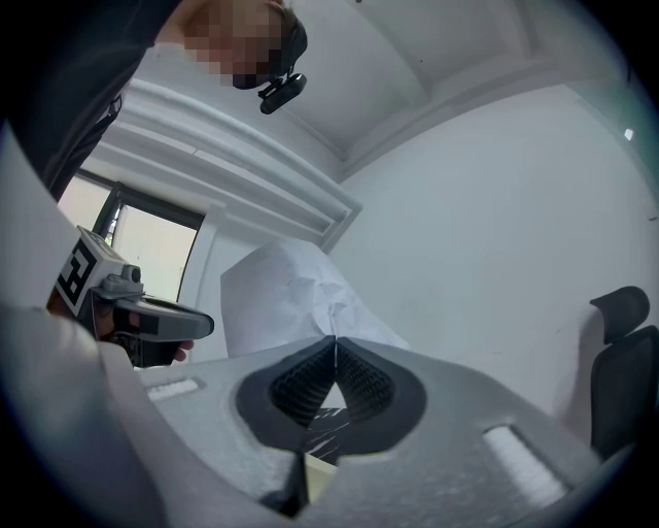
- the point at (351, 229) depth from viewpoint: 1.32 m
- range to the point at (380, 137): 1.47 m
- distance from the point at (394, 187) to the point at (380, 137): 0.94 m
- the point at (321, 220) to the point at (351, 229) straight line: 0.38 m
